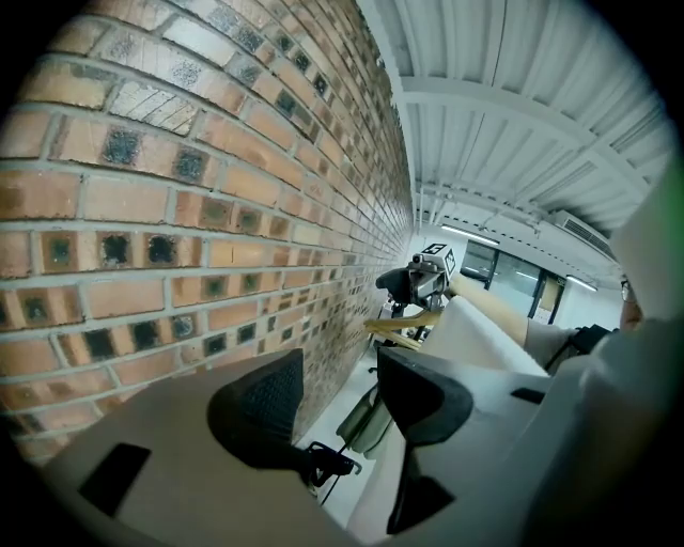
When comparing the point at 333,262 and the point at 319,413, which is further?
the point at 319,413

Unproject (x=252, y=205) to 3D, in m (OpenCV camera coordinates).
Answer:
(-0.153, -0.116, 0.258)

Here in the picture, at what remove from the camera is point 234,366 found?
6.4 centimetres

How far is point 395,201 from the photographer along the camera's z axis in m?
1.204

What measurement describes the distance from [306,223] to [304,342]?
0.434 m

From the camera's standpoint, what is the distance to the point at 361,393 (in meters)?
1.610

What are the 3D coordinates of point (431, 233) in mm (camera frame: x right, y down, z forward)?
(2240, -898, 3558)

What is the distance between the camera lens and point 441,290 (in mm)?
335

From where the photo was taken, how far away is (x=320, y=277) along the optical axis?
543 millimetres

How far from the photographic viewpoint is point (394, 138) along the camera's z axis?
774 millimetres

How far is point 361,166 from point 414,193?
6.336 ft

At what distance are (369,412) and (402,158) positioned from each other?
1728mm

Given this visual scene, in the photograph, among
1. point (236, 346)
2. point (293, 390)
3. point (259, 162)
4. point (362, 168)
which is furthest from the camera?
point (362, 168)

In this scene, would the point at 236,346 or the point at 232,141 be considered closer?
the point at 232,141

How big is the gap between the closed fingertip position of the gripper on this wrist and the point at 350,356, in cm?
156.7

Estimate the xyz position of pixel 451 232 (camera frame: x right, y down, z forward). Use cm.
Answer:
(269.4, -91.1, 335.9)

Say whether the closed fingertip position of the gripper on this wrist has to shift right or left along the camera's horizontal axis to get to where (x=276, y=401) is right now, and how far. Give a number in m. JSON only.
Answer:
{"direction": "left", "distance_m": 0.040}

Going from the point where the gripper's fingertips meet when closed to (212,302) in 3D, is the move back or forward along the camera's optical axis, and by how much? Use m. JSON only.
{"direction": "forward", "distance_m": 0.130}

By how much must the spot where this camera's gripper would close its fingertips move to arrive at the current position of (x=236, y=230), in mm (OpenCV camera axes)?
(-183, -122, 137)

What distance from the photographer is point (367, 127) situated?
0.484 metres

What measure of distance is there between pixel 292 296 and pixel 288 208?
0.235 m

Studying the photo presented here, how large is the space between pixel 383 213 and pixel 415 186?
5.392ft

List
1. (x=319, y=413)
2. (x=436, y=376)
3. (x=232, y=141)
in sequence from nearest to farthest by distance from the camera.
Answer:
(x=436, y=376) < (x=232, y=141) < (x=319, y=413)

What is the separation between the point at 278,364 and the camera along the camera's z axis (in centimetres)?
7.4

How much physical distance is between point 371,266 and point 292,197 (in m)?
0.856

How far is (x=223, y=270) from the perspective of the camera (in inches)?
9.73

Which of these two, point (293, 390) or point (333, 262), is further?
point (333, 262)
